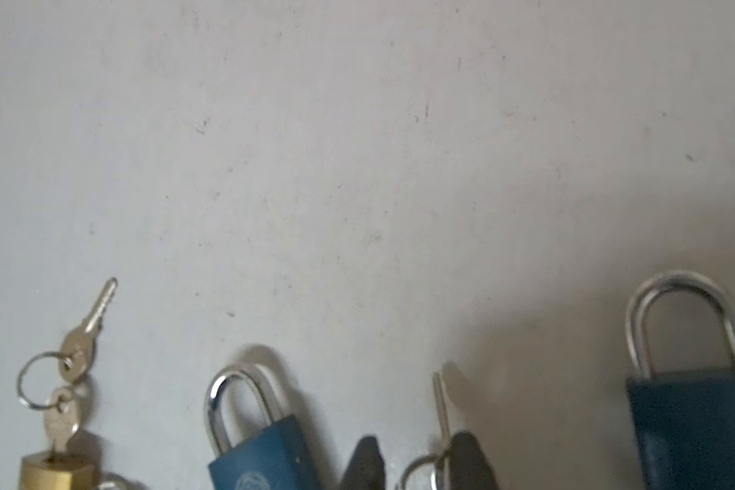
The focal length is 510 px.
How far away along the pointing direction is the key at (438, 406) from the gripper fingertips? [meters] No need to be exact. Format: JSON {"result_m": 0.02}
